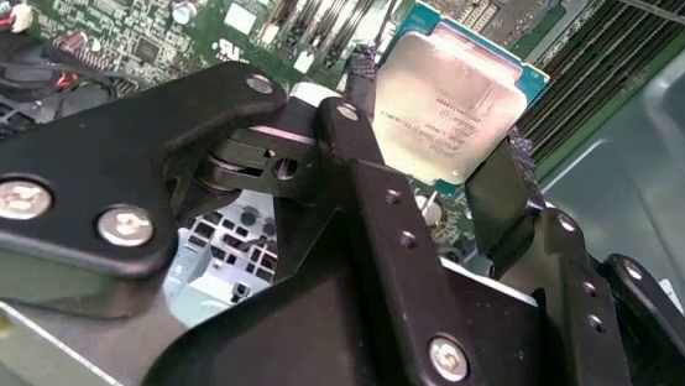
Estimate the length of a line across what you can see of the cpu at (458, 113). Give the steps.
True size ≈ 4.3 cm
Opposite edges: (380, 68), (502, 138)
Apparent size = √((502 - 380)² + (138 - 68)²) = 141 px
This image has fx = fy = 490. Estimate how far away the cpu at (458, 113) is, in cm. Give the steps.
Depth = focal length × true size / apparent size = 490 × 4.3 / 141 = 14.9 cm
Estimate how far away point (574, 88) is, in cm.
24.7
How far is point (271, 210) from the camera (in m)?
0.337
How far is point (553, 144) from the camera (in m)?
0.265
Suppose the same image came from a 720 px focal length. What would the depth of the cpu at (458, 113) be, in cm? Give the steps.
Depth = focal length × true size / apparent size = 720 × 4.3 / 141 = 22.0 cm
